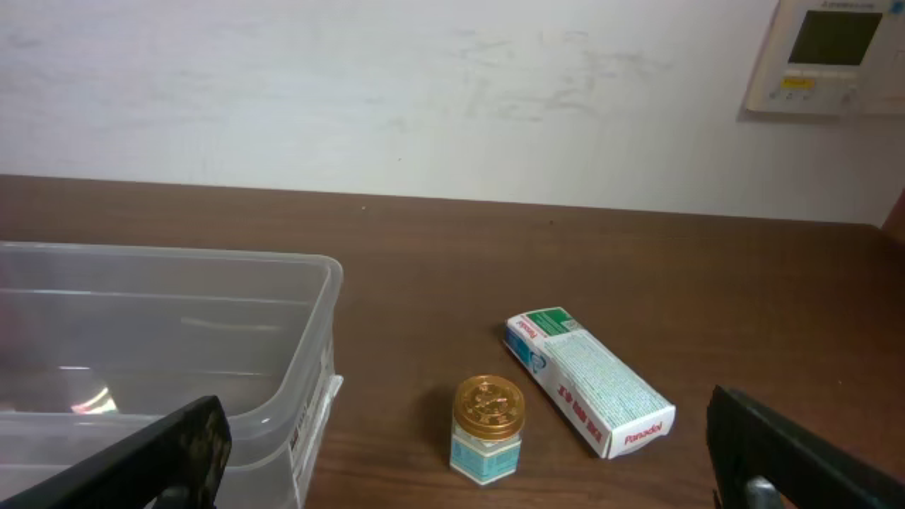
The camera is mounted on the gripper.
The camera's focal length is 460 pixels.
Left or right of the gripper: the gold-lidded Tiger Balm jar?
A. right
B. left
A
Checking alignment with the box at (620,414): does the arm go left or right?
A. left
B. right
B
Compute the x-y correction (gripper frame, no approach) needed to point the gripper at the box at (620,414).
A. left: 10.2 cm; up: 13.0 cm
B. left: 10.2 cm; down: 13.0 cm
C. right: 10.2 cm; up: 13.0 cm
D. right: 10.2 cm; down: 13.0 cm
D
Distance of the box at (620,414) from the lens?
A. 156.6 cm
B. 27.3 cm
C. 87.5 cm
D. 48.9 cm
B
